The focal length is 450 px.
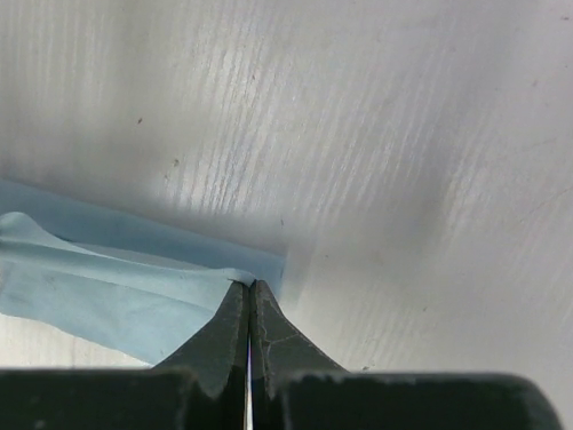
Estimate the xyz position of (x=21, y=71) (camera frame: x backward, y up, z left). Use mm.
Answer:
(-173, 57, 106)

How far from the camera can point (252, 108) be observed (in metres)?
0.16

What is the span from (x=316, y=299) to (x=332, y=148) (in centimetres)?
5.7

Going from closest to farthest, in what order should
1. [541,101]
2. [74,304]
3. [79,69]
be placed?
[541,101] < [79,69] < [74,304]

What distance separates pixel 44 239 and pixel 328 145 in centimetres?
11.9

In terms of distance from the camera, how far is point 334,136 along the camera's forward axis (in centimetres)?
15.2

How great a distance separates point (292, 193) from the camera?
0.529ft

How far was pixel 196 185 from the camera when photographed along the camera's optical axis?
169 mm

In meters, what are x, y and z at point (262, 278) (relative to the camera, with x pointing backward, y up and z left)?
(-0.170, -0.024, 0.009)

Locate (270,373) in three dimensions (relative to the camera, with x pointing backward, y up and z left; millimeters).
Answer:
(-73, -26, 3)

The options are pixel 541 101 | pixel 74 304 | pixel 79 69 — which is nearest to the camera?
pixel 541 101

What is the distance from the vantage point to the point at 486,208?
14.8 centimetres

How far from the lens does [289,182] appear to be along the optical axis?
0.16 m

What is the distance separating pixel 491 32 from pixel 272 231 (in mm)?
93

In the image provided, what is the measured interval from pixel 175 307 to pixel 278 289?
0.153ft

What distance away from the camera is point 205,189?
0.553ft

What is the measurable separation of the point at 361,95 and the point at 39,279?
0.16m

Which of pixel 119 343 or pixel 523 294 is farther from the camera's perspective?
pixel 119 343

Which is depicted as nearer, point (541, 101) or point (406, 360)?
point (541, 101)

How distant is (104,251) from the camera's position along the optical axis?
0.18 m

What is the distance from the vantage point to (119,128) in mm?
170

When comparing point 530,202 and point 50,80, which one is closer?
point 530,202

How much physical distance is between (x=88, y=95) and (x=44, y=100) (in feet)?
0.07
